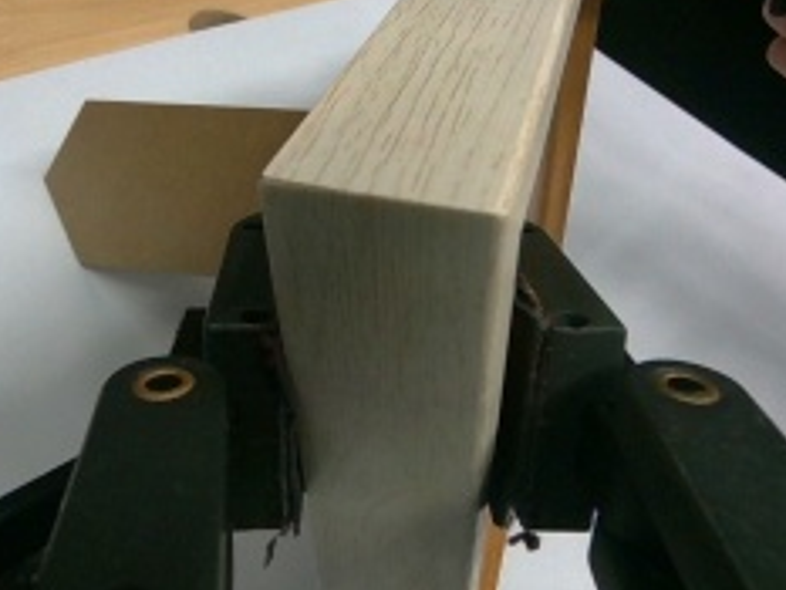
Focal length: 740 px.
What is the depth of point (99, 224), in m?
0.27
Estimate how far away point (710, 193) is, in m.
0.46
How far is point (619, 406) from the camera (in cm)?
7.2
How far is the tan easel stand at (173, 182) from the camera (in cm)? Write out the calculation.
True size ≈ 5.9 cm
Edges: (170, 270), (177, 105)
Size in pixels = √((177 - 170)² + (270 - 105)²) = 165 px
Depth = focal length · true size / size in pixels = 740 · 5.9 / 165 = 26.5 cm
